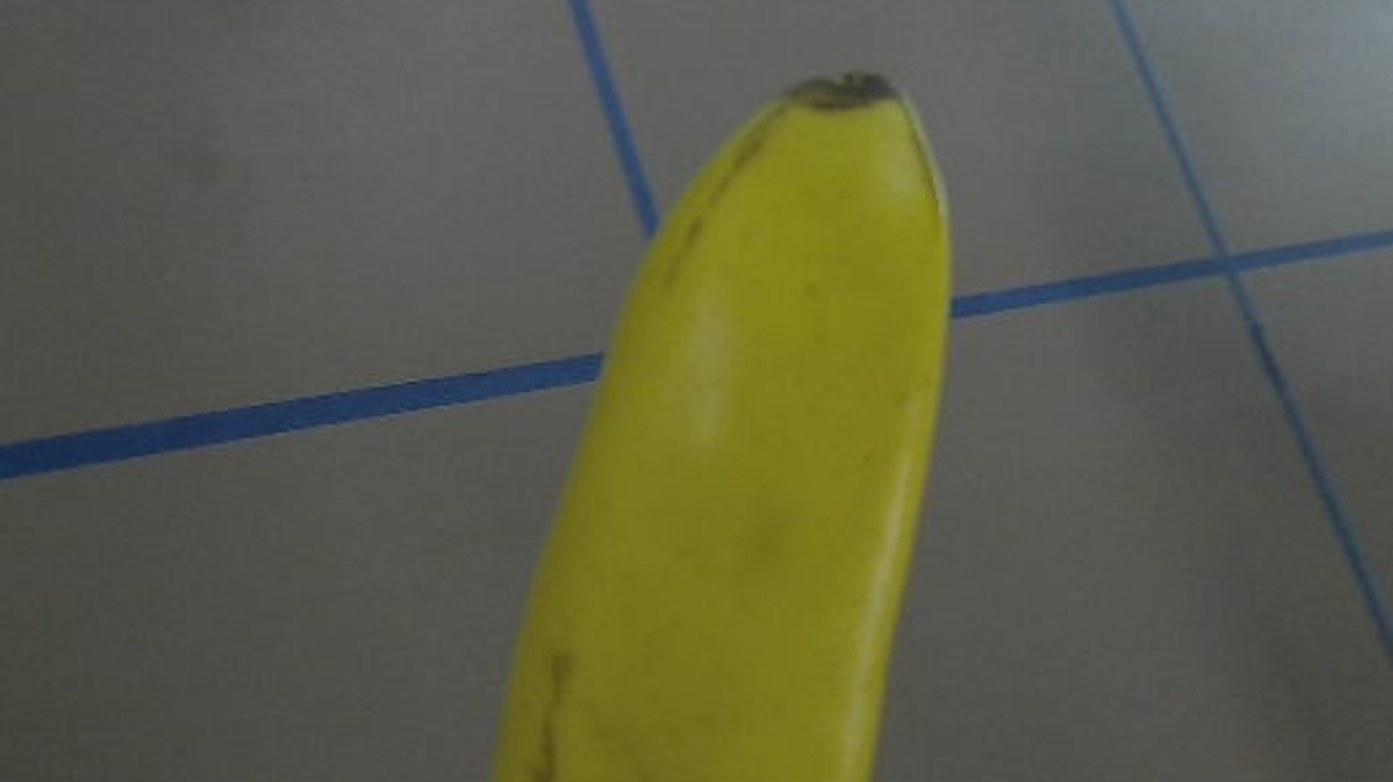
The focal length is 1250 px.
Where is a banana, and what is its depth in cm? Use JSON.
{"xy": [697, 686], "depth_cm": 12.1}
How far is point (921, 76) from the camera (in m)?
0.64
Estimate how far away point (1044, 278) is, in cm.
63.4
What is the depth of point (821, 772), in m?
0.12
